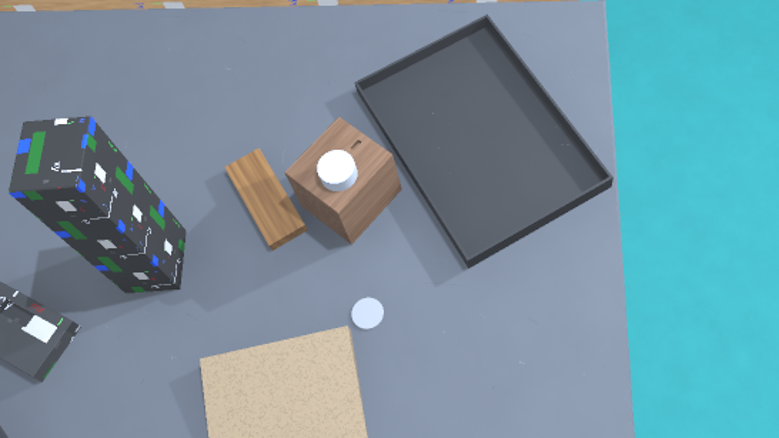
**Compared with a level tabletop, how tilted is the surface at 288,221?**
0 deg

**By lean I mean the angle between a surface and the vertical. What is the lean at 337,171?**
90 deg

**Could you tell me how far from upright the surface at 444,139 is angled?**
90 deg

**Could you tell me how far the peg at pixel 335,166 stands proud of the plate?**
14 mm

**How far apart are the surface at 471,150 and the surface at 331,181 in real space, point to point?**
141 mm

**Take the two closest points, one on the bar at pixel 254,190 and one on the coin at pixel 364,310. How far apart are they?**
77 mm

